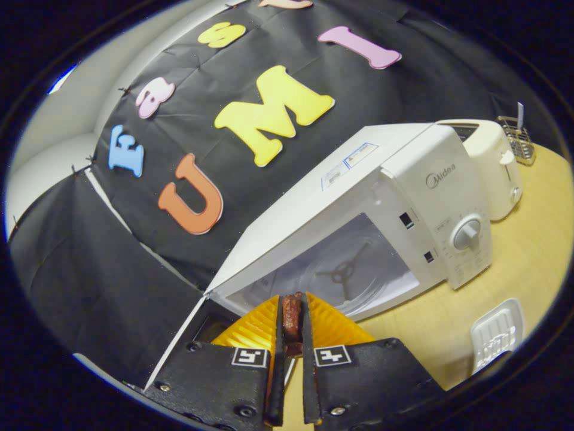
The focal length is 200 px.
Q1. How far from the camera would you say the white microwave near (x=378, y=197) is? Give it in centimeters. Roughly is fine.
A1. 15 centimeters.

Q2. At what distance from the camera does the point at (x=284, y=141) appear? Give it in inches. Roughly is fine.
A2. 23 inches.

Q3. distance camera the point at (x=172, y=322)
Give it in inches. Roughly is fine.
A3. 24 inches.

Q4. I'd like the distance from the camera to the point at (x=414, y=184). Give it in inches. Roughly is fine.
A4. 5 inches.

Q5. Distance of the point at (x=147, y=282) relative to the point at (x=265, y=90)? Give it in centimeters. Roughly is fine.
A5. 102 centimeters.

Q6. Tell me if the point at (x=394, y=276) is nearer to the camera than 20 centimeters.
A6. Nope.

